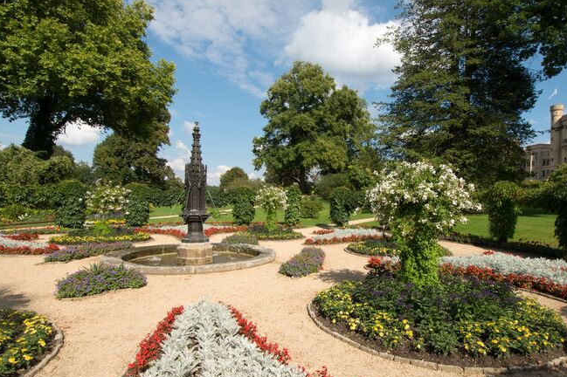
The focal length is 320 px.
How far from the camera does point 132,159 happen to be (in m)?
48.7

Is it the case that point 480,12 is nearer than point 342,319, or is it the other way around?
point 342,319

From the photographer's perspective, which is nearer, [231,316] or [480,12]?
[231,316]

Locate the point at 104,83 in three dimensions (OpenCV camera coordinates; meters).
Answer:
(-12.62, -7.46, 24.79)

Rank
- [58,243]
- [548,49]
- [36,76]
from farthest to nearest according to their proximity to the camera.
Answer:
[36,76]
[58,243]
[548,49]

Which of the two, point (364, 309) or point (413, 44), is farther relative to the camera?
point (413, 44)

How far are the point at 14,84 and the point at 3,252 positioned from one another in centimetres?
1496

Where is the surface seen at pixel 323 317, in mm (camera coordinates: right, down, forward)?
(825, 2565, 6190)

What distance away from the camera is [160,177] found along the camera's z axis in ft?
165

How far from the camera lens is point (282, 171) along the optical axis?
145 feet

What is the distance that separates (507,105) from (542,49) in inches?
429

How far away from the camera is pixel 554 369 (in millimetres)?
4069

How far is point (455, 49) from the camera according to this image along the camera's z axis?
831 inches

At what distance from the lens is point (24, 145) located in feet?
97.5

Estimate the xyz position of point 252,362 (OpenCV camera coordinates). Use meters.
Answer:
(-0.37, 2.24, 4.07)

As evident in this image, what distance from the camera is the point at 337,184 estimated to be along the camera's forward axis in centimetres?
4050

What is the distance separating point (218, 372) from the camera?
391 cm

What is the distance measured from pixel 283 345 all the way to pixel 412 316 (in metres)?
2.23

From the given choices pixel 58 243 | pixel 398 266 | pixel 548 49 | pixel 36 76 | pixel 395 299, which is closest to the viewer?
pixel 395 299

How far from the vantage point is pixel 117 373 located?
457 centimetres

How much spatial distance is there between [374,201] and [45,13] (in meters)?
26.6

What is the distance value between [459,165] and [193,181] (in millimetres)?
18363

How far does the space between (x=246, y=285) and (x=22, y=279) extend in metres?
6.38
